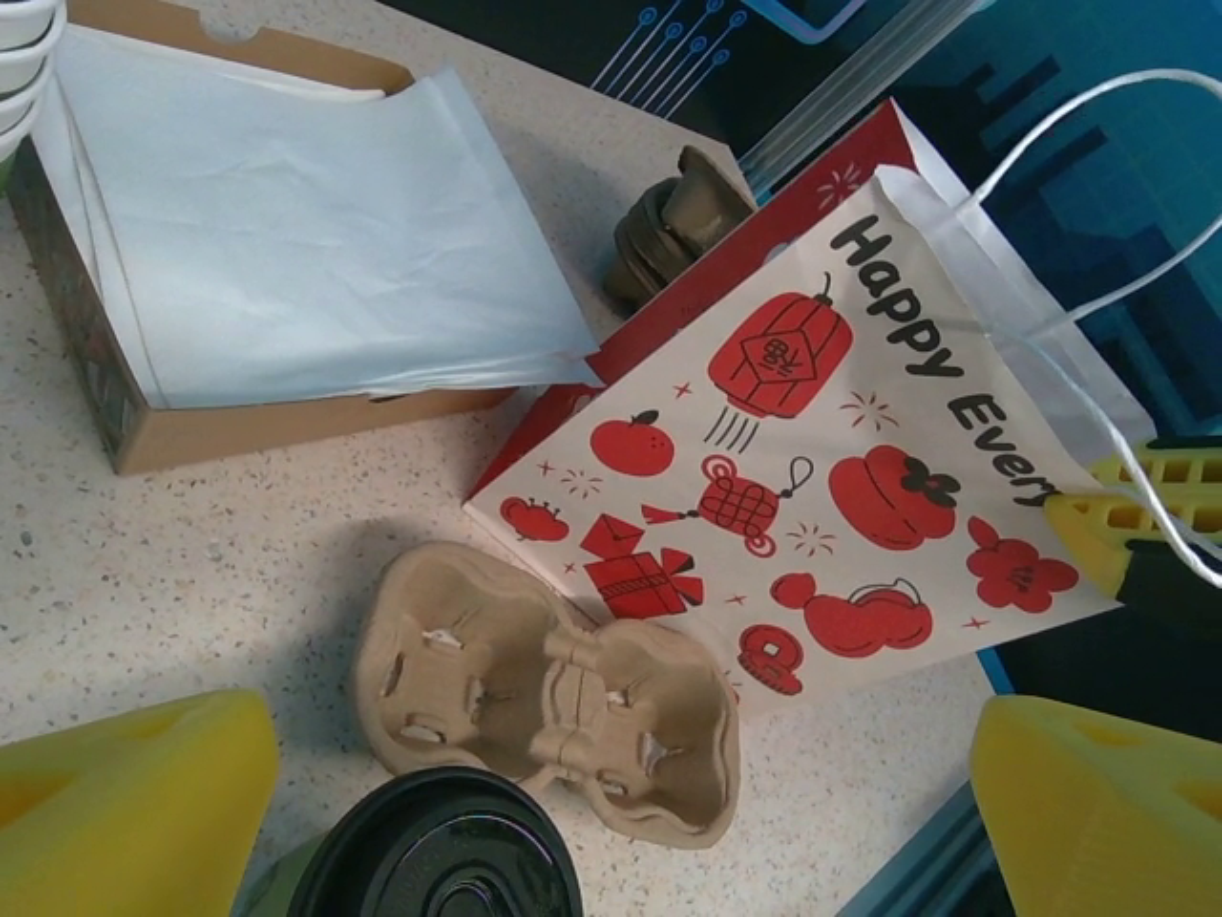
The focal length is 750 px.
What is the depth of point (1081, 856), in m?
0.072
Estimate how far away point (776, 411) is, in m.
0.313
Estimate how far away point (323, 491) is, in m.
0.357
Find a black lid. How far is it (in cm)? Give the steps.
Location: (447, 841)
Endpoints: (323, 842), (562, 842)
Size in the image = 562 - 323 = 239 px
Physical size ~ 6.8 cm
Depth = focal length * physical size / size in the image = 750 * 6.8 / 239 = 21.3 cm
